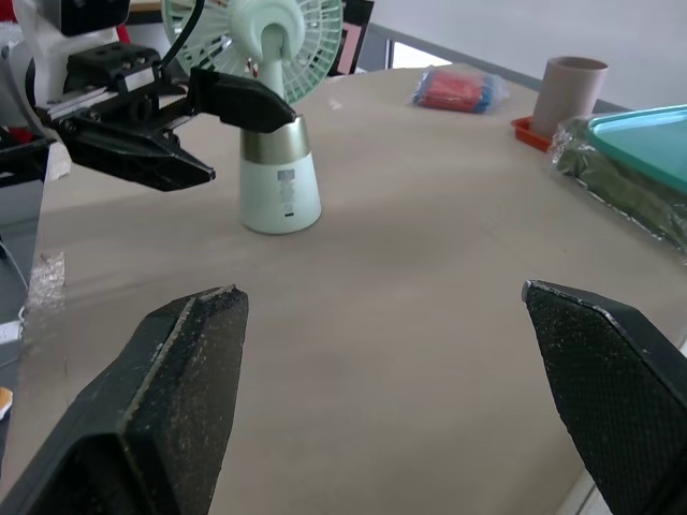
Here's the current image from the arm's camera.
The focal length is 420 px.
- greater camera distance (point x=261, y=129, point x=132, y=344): point x=261, y=129
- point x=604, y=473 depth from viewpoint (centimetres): 7
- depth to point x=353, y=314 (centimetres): 31
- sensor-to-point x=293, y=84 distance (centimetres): 36
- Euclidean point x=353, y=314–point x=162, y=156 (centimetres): 17
